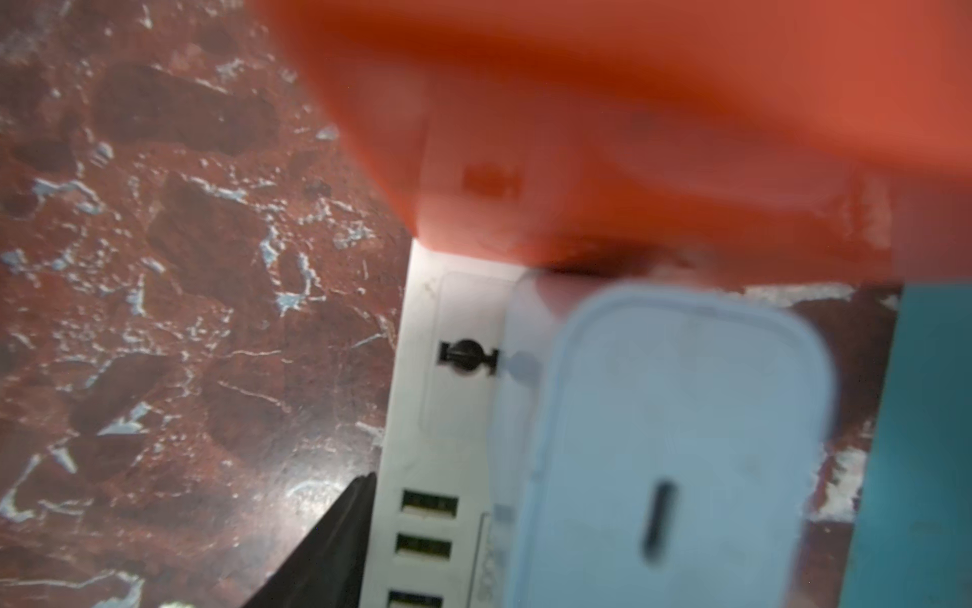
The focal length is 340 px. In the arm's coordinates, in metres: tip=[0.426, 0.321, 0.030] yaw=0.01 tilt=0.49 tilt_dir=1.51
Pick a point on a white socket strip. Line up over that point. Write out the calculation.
White socket strip: pixel (427, 566)
Spot straight below the gripper: (479, 495)
Offset right in the image ≈ -0.013 m
Offset up in the image ≈ -0.006 m
Image right, in the arm's axes = (cos(yaw), sin(yaw)) = (cos(0.01), sin(0.01)) = (1.000, 0.010)
Image up, in the arm's axes = (-sin(yaw), cos(yaw)) = (-0.010, 1.000)
Move = offset right × image right + offset up × image up = -0.013 × (1.000, 0.010) + (-0.006) × (-0.010, 1.000) = (-0.013, -0.006) m
Target = tip + move = (0.426, 0.321) + (-0.013, -0.006) = (0.413, 0.315) m
Length of the move = √((-0.013)² + (-0.006)²) = 0.014 m
Lined up before moving (within 0.02 m)? 0.014 < 0.02, so yes
